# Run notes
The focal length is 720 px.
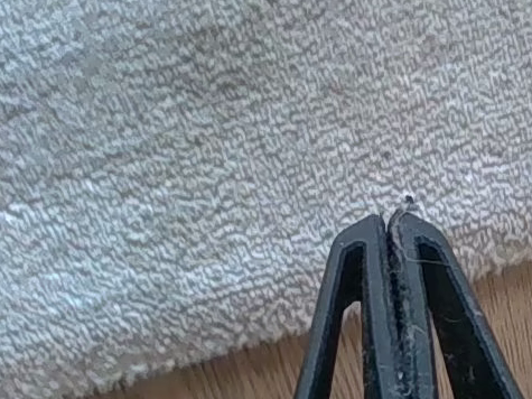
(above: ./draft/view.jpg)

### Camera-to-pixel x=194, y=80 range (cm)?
35.9 cm or so.

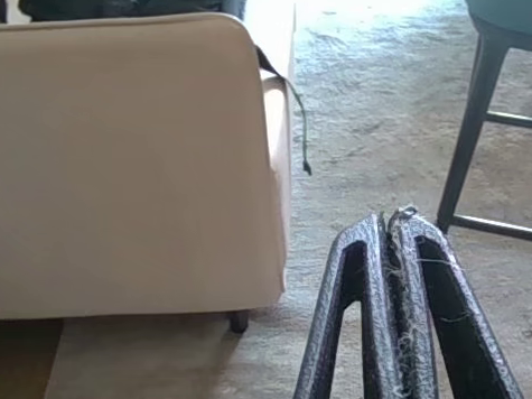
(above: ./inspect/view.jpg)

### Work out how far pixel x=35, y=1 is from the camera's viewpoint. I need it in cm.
About 126.4 cm.

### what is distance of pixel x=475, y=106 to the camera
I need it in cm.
The camera is 116.8 cm from pixel x=475, y=106.

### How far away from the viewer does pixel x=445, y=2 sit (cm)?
Around 208.4 cm.

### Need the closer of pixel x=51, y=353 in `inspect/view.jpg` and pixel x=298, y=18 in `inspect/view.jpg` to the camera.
Going with pixel x=51, y=353 in `inspect/view.jpg`.

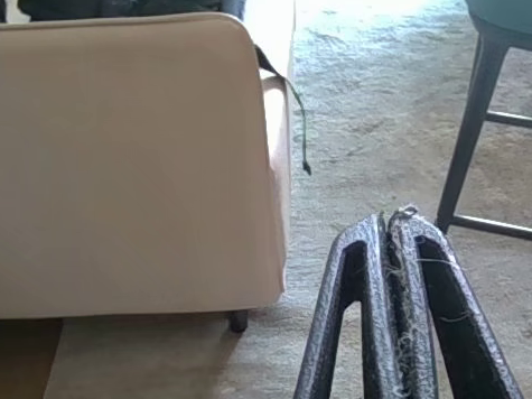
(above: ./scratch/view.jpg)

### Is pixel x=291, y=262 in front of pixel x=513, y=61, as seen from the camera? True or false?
true

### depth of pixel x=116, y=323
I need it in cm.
About 135.7 cm from the camera.

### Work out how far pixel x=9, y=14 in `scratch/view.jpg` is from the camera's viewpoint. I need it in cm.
The camera is 127.1 cm from pixel x=9, y=14 in `scratch/view.jpg`.

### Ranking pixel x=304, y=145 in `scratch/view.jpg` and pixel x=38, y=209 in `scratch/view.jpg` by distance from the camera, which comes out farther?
I'd go with pixel x=304, y=145 in `scratch/view.jpg`.

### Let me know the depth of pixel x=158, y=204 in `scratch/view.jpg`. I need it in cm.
It's roughly 102.9 cm from the lens.

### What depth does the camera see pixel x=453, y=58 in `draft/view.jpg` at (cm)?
Approximately 36.9 cm.

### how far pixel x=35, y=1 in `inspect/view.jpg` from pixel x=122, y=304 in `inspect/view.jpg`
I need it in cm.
That's roughly 52.3 cm.

